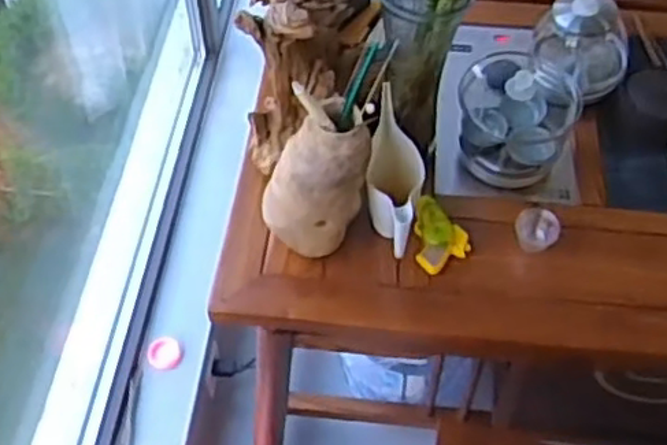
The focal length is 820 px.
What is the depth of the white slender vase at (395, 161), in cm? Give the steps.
Endpoints: (385, 83), (397, 260)
Real span ~ 23.1 cm
Span in the image = sqrt((397 - 385)**2 + (260 - 83)**2) = 177 px
Depth = focal length * real span / span in the image = 820 * 23.1 / 177 = 107.0 cm
